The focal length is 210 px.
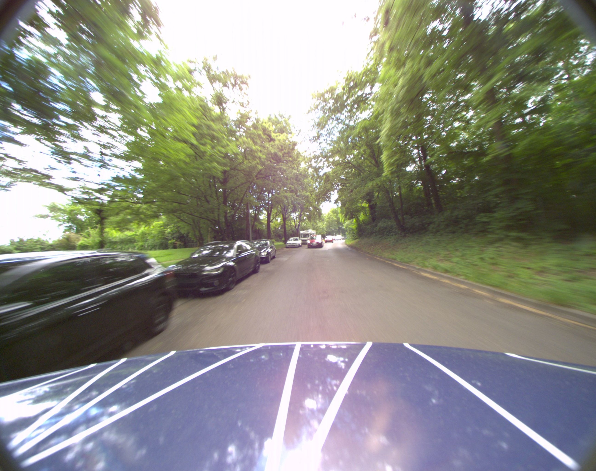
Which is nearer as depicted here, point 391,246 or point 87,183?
point 87,183

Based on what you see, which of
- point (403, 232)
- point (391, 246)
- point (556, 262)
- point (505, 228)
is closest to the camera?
point (556, 262)

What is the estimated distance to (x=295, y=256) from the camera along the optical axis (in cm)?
1724

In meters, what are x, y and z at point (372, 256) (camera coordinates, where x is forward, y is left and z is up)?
(13.90, -4.87, -1.26)

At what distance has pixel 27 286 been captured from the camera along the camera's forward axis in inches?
78.6

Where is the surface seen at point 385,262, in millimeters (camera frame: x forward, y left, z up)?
(11228, -4617, -1346)

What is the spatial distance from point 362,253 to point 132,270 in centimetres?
1568

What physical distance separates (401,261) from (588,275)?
526 cm

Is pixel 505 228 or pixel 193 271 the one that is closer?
pixel 193 271

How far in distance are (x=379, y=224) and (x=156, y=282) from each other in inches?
823

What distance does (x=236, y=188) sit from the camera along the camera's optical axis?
48.2 feet

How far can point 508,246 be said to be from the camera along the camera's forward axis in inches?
285

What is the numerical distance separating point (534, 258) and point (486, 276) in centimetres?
217

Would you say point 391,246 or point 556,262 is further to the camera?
point 391,246

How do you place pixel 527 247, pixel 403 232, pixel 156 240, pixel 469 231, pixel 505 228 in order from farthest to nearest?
pixel 156 240
pixel 403 232
pixel 469 231
pixel 505 228
pixel 527 247

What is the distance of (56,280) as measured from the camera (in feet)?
7.42

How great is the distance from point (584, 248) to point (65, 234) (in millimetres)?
75017

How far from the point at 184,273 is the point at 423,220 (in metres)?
16.5

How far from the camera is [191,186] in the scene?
12.7 meters

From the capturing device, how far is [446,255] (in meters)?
8.91

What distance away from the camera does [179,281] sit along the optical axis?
210 inches

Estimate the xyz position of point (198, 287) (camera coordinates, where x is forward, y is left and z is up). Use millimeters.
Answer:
(5377, 2594, -1282)

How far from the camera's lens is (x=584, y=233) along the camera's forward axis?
7.21 metres
